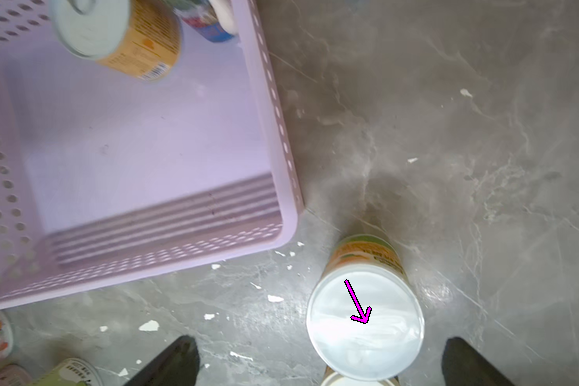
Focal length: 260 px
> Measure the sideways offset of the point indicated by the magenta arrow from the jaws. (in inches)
right 1.3
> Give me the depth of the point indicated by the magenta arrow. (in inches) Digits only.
6.9
